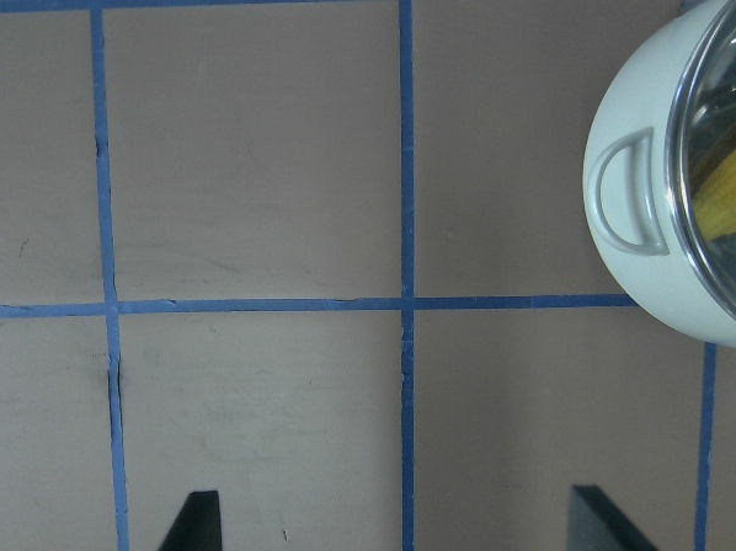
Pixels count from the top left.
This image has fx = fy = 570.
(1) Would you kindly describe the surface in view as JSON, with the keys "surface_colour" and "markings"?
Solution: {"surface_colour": "greyish brown", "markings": "a grid of blue lines"}
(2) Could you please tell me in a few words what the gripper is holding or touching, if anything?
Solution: Nothing; it appears empty.
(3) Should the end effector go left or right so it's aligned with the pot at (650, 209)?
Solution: right
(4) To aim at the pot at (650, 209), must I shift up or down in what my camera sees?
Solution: up
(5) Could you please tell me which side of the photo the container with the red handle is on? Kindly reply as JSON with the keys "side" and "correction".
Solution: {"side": "right", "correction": "The handle visible on the container is white, not red."}
